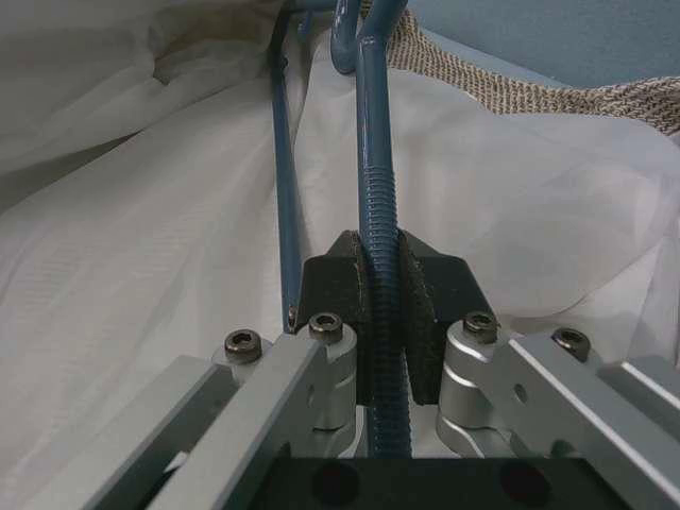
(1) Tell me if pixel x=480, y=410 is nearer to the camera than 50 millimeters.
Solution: no
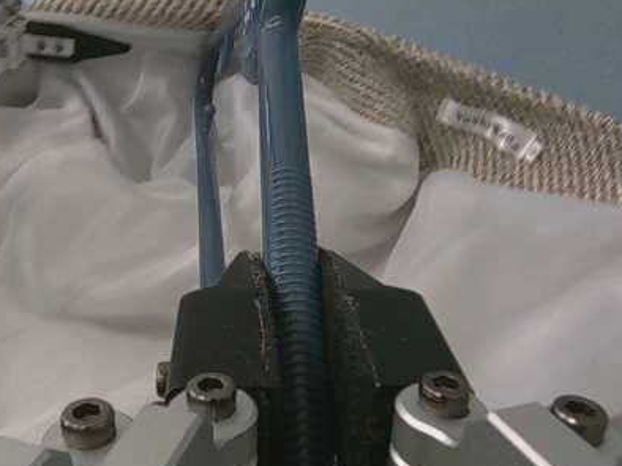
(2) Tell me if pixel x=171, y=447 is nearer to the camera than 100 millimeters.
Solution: yes
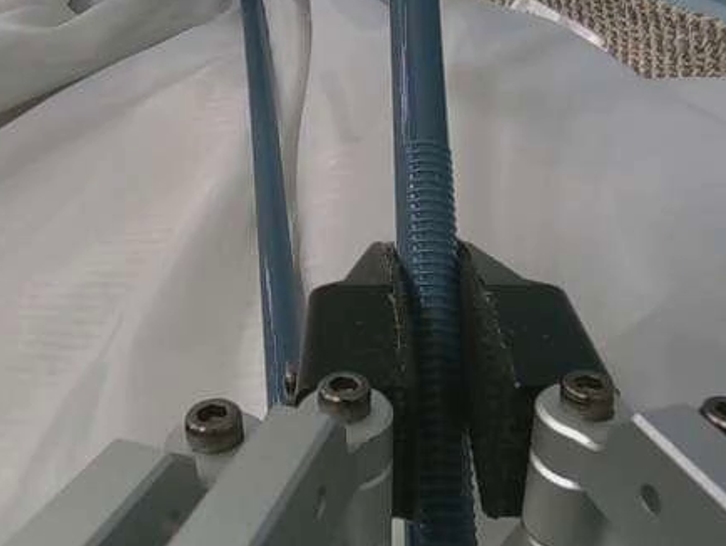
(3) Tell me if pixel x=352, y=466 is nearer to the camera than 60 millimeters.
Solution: no
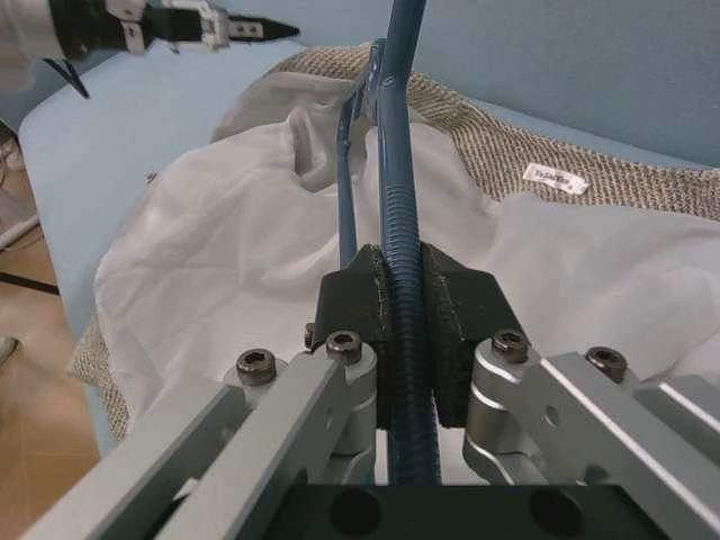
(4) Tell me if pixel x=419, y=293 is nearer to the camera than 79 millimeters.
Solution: no
